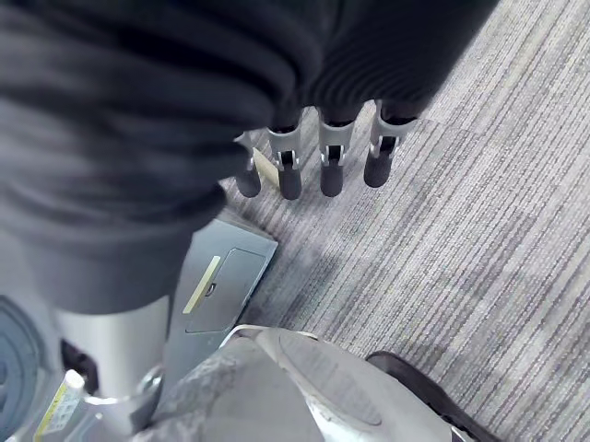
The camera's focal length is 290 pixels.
What is the distance between the camera and the spot at <213, 397>?
10.1 cm
i need the depth for the spot at <318, 368>
14.7 cm
How do the spot at <64, 75> and the spot at <381, 290> compare, which is closer to the camera?
the spot at <64, 75>
How far away from the viewer does the spot at <174, 404> sit?
9.5 cm
Order the spot at <30, 311> and the spot at <55, 178> by distance to the camera: which is closest?
the spot at <55, 178>
Roughly how far is the spot at <381, 290> from the spot at <64, 75> in the actual scene?
42.2 cm
How distant is the spot at <318, 368> from the spot at <213, 397>?
6.4 cm
